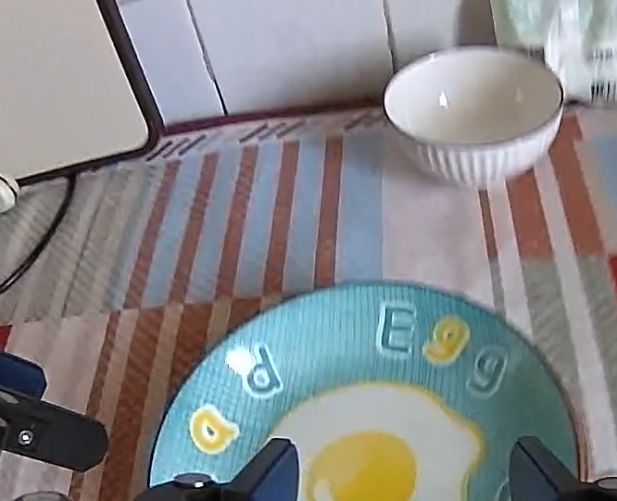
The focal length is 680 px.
Find the plate and give the pixel.
<365, 472>
Estimate the true distance between the point at <22, 437> and the point at <9, 489>.
0.25 metres
Is the point at <280, 392> at less than 0.5 metres from the camera?
yes
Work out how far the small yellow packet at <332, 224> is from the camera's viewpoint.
not in frame
